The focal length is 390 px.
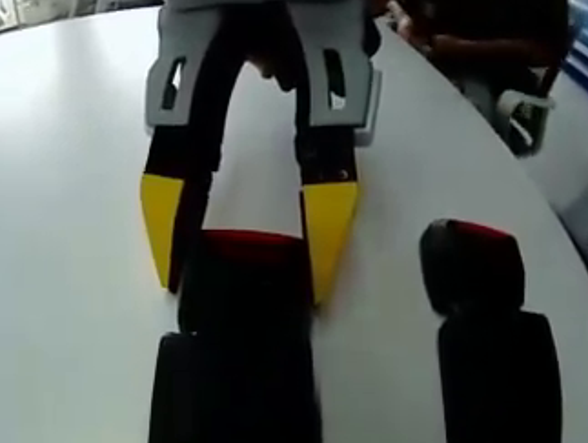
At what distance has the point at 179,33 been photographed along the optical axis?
0.525ft

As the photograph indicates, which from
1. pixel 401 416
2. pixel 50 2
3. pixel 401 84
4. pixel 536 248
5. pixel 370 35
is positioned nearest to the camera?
pixel 401 416

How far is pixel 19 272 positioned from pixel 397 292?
0.187m

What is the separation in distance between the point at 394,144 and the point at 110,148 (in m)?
0.202

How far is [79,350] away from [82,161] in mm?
140

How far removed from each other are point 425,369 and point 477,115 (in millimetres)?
312

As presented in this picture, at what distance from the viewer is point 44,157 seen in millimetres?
223

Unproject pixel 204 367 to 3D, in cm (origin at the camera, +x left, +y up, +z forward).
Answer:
(2.6, -4.4, 10.9)

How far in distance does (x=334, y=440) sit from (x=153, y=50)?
42.0cm

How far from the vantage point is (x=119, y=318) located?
0.146 metres

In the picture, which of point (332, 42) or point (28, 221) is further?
point (28, 221)

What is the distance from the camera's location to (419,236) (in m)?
0.212

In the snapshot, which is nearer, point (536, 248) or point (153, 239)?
point (153, 239)

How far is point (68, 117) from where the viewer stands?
0.265 m

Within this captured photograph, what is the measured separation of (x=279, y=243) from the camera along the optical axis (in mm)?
151

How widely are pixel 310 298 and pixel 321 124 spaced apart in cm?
6.7

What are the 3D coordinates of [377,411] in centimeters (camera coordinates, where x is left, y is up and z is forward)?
(-3.5, -7.1, 13.5)

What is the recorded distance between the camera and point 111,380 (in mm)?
126

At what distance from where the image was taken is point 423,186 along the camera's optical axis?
0.248 m

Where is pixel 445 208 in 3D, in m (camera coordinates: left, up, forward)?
(-0.097, 0.011, 0.235)

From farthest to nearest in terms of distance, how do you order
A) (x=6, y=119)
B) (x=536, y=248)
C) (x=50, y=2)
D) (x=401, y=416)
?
(x=50, y=2), (x=6, y=119), (x=536, y=248), (x=401, y=416)

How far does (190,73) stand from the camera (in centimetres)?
15.8

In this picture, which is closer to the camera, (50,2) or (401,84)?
(401,84)
